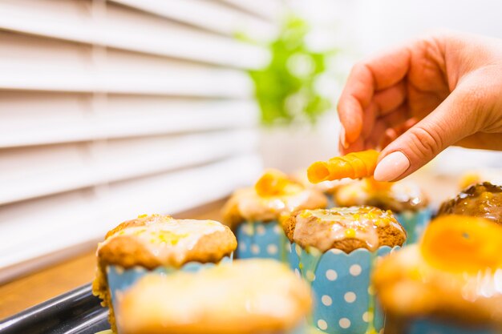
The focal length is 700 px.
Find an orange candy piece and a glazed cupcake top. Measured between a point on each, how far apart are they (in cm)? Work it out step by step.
Orange candy piece: pixel (344, 167), depth ≈ 34.8 cm
Glazed cupcake top: pixel (166, 242), depth ≈ 28.9 cm
Difference in the image plane ≈ 8.7 cm
Depth difference = 34.8 - 28.9 = 5.9 cm
Distance = √(difference in the image plane² + depth difference²) = √(8.7² + 5.9²) = 10.5 cm
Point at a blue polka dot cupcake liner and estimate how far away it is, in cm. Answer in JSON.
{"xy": [137, 272], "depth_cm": 28.8}
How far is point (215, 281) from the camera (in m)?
0.252
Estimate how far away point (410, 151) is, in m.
0.335
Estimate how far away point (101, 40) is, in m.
0.442
